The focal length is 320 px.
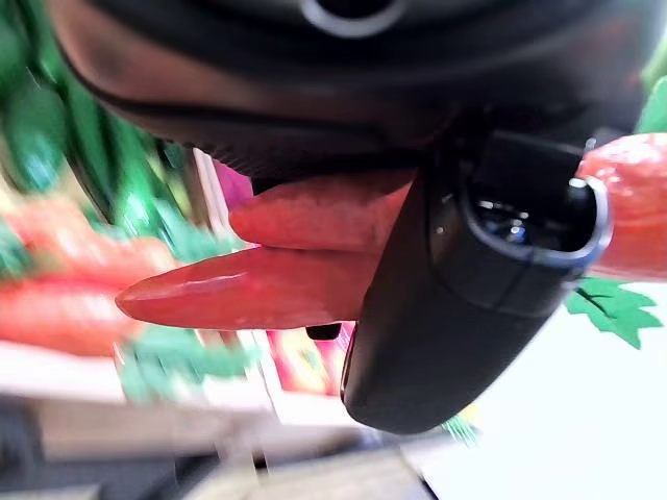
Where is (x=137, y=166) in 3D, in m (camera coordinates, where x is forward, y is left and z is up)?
(0.306, 0.205, 0.093)

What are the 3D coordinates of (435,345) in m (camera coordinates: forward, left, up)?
(0.071, -0.019, -0.019)

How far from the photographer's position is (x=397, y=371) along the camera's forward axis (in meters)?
0.080

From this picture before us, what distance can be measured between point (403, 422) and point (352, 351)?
0.027m

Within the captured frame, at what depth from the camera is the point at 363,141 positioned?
0.062 m

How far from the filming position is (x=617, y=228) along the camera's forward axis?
96 millimetres

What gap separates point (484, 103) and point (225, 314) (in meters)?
0.089

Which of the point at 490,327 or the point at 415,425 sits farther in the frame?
the point at 415,425

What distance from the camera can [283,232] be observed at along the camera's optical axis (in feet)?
0.314

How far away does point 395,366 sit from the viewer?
0.079 meters

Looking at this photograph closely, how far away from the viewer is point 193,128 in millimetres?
60

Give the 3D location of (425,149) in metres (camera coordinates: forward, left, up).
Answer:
(0.065, -0.016, 0.023)

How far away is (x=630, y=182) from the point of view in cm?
9.6

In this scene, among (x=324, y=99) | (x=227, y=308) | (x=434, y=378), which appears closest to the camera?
(x=324, y=99)

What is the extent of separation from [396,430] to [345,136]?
8.9 cm

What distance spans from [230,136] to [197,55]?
1.7cm

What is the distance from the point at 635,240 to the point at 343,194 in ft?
0.292

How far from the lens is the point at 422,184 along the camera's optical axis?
0.065 m

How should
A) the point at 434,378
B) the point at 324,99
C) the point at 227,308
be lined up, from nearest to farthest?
the point at 324,99, the point at 434,378, the point at 227,308

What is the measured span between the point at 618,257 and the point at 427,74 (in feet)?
0.309

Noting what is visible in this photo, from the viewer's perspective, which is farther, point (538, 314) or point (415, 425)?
point (415, 425)

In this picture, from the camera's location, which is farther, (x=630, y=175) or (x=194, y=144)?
(x=630, y=175)

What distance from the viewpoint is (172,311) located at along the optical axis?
0.103 m
